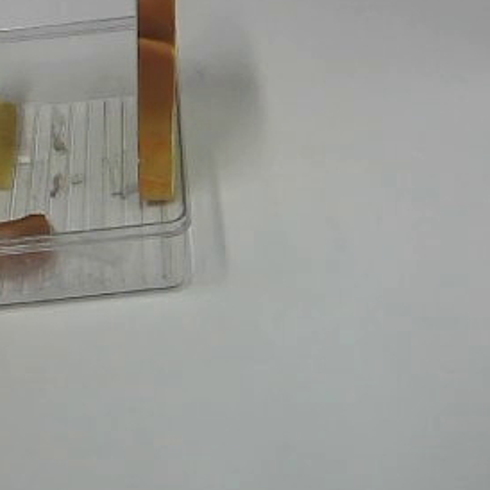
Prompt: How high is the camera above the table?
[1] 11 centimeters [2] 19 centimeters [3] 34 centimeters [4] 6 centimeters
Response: 3

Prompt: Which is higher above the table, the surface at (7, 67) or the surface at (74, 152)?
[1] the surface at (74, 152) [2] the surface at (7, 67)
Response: 2

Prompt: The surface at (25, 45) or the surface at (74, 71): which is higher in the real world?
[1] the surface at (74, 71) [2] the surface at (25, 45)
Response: 2

